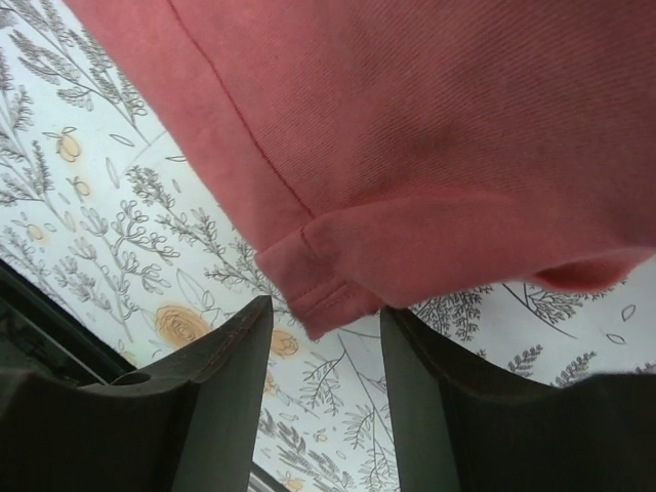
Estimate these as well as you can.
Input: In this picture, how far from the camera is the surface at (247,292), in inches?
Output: Roughly 7.4 inches from the viewpoint.
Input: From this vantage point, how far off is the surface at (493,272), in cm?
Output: Somewhere near 8.4 centimeters.
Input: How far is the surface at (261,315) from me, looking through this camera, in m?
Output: 0.125 meters or so.
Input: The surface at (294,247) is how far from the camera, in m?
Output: Roughly 0.124 meters from the viewpoint.
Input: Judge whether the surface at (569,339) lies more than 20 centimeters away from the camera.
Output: no
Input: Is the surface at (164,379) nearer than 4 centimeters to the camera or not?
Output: no
